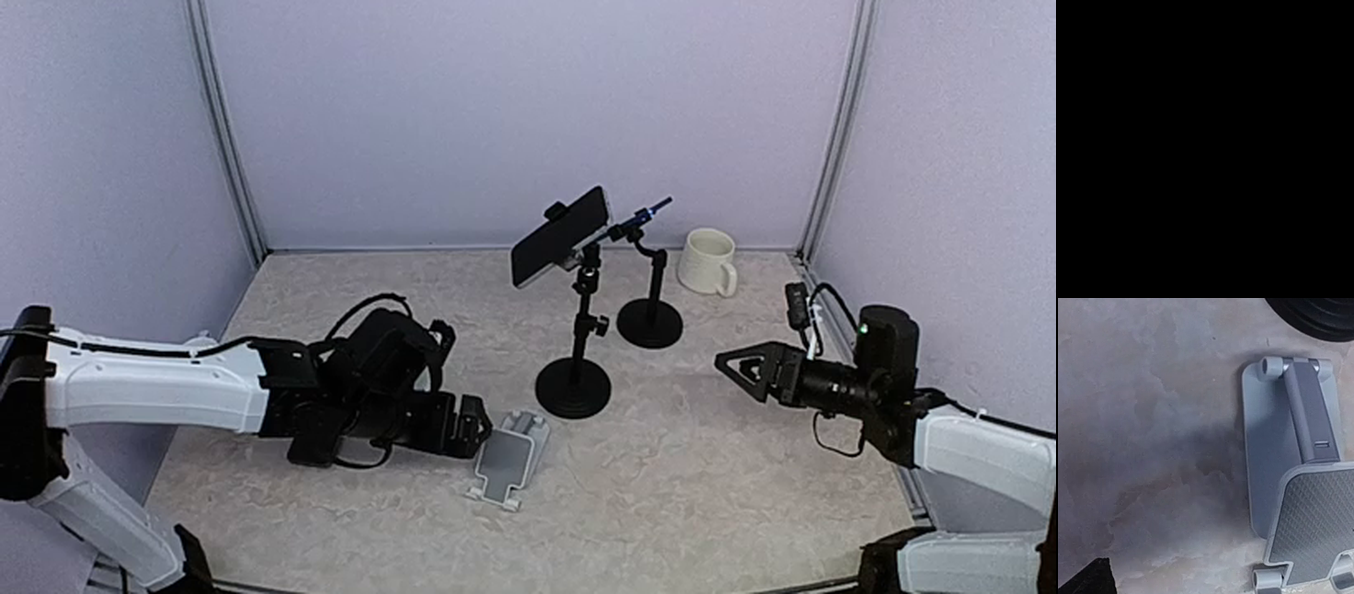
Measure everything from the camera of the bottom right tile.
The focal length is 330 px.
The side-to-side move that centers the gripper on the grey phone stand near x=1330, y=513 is 0.040 m right.
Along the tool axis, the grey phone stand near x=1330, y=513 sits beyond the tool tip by 0.054 m.
